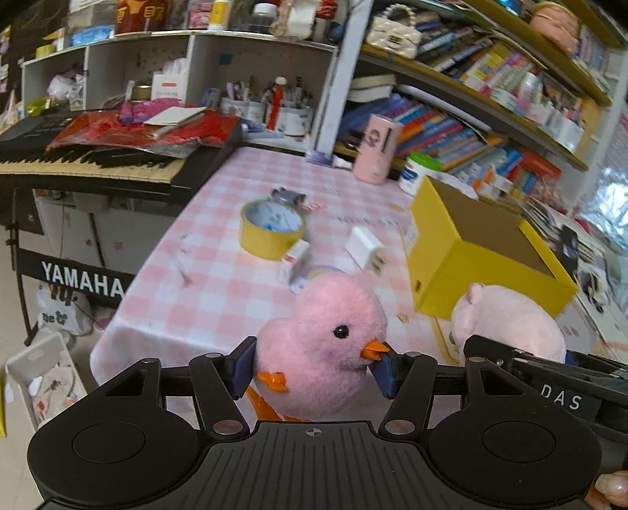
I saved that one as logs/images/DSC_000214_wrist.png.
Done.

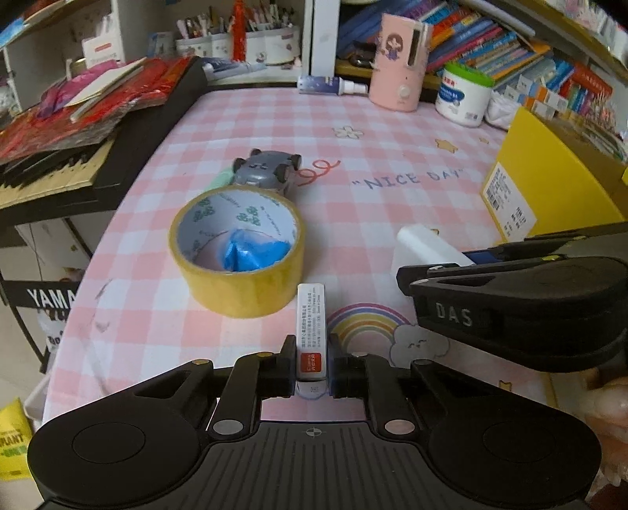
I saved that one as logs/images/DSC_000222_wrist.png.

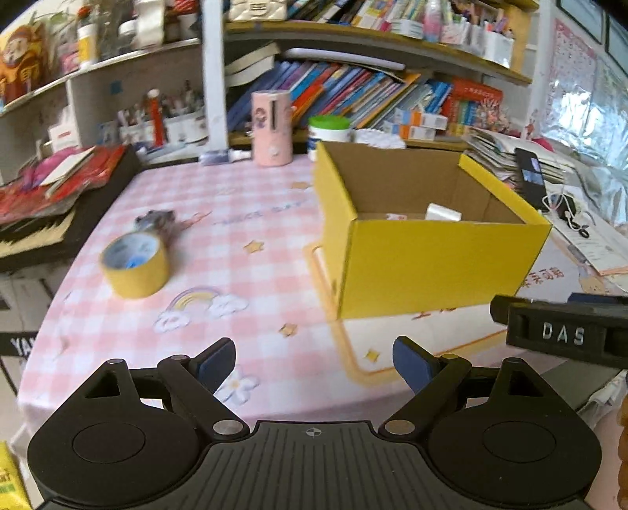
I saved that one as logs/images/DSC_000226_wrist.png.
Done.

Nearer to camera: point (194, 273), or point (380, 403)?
point (380, 403)
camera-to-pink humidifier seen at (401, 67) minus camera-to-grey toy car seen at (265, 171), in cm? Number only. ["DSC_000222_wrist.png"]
14.7
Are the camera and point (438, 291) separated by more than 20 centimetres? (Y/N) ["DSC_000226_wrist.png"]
Y
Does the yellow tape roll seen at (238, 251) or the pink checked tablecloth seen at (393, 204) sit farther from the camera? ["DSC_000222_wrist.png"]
pink checked tablecloth
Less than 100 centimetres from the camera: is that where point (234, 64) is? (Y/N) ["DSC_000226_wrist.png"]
Y
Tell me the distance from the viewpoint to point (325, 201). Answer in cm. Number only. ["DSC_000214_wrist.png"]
54.7
